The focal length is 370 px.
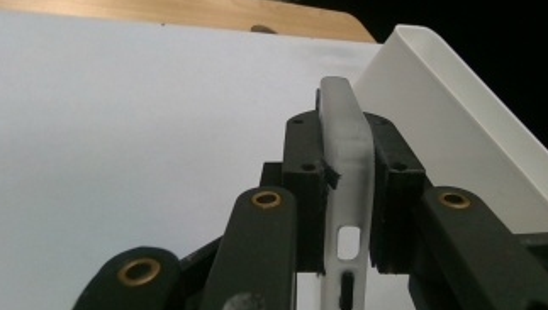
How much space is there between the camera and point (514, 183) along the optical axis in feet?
0.997

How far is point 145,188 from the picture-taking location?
9.39 inches

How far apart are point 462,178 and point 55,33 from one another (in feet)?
1.192

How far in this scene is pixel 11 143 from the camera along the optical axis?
0.711 ft

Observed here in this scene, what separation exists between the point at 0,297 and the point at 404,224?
184mm

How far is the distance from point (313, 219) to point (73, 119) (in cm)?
21.4

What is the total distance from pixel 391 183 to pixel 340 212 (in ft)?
0.050

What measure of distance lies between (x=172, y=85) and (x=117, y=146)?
7.7cm

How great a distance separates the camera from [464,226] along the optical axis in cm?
6.5

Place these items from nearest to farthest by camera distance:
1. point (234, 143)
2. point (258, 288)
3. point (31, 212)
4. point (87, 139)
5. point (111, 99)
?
1. point (258, 288)
2. point (31, 212)
3. point (87, 139)
4. point (111, 99)
5. point (234, 143)

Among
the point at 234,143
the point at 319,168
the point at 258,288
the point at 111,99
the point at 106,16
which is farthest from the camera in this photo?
the point at 106,16

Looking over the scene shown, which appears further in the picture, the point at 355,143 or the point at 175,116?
the point at 175,116

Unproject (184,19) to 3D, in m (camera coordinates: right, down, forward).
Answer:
(-0.097, -0.148, 0.402)

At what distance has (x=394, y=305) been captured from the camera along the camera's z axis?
27.5 centimetres

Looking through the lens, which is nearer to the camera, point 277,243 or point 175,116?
point 277,243

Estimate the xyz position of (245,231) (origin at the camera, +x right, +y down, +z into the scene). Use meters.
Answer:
(-0.005, 0.014, 0.067)

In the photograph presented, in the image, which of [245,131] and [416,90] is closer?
[245,131]

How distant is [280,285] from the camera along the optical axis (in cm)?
5.4

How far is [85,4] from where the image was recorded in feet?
1.125

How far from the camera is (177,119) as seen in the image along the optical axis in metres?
0.284

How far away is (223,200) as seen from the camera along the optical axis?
26.0 centimetres

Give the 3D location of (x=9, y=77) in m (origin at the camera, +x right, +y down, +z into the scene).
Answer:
(-0.166, -0.049, 0.240)

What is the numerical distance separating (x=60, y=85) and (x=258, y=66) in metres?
0.182
